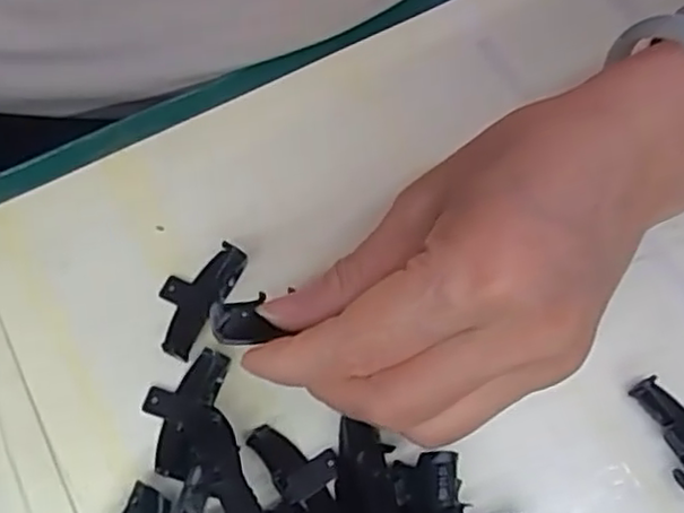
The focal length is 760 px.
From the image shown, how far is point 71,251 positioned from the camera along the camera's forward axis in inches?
10.57

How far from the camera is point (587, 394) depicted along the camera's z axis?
257 millimetres

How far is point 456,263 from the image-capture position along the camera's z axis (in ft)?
0.597

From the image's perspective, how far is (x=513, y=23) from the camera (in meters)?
0.309

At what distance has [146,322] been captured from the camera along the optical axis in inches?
10.21

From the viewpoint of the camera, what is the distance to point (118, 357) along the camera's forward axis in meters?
0.255

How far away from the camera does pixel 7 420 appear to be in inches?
9.67

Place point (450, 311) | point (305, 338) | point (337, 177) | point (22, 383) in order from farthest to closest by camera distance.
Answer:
1. point (337, 177)
2. point (22, 383)
3. point (305, 338)
4. point (450, 311)

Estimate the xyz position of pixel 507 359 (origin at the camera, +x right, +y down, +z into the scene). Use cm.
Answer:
(4.1, 2.6, 19.1)

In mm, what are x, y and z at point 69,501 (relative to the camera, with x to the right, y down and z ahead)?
(-86, 77, 238)

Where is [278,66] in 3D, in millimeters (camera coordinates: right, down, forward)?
(-25, -75, 300)

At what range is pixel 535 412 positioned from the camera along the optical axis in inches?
10.14

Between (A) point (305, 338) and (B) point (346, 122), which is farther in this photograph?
(B) point (346, 122)

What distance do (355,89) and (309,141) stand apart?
3.0 centimetres

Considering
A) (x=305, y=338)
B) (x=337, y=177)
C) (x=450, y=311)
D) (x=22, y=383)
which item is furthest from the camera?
(x=337, y=177)

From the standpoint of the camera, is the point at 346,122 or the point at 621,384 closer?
the point at 621,384

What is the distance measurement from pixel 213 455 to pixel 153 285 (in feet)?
0.220

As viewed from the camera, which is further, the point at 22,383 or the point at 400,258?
the point at 22,383

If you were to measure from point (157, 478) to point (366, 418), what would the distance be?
0.077 m

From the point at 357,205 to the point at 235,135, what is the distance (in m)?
0.054

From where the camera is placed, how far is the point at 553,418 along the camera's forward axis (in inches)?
10.04

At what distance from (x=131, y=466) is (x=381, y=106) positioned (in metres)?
0.158

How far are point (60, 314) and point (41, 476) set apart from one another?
5.4cm
